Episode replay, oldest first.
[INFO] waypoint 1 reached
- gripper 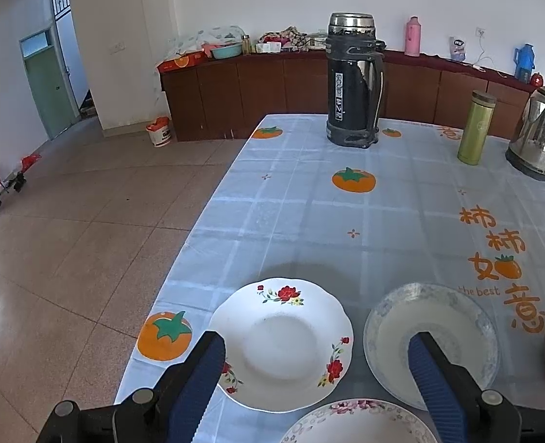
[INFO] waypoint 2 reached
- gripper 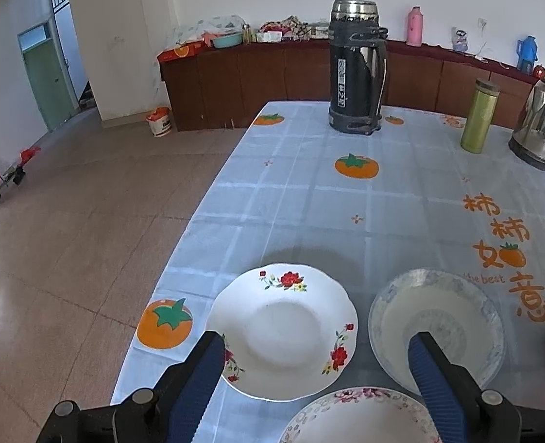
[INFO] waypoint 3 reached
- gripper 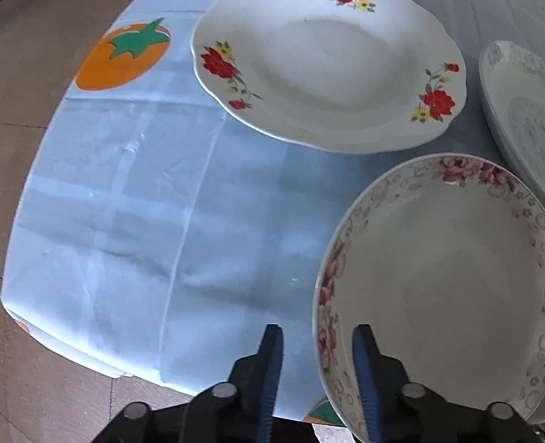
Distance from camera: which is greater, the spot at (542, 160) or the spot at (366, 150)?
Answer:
the spot at (542, 160)
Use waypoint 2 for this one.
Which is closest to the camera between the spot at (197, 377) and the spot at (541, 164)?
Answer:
the spot at (197, 377)
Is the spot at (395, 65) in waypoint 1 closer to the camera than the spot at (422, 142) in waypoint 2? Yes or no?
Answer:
no
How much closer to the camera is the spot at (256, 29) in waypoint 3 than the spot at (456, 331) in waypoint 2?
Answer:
0.118 m
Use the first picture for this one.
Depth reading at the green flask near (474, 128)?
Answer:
roughly 0.558 m
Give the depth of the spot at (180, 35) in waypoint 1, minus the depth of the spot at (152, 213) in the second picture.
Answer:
0.601 m
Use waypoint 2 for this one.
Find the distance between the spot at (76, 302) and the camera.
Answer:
roughly 1.465 m
